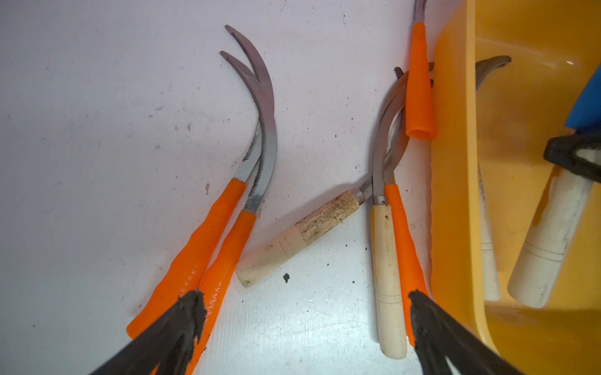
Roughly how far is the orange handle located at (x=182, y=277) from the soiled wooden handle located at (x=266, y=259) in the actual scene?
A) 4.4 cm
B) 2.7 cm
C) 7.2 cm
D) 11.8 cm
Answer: C
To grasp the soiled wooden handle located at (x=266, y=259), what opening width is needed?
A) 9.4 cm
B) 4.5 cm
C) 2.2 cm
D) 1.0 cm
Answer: C
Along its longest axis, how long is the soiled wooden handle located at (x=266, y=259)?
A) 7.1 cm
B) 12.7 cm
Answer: B
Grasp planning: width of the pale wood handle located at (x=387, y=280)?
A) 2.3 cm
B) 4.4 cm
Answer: A
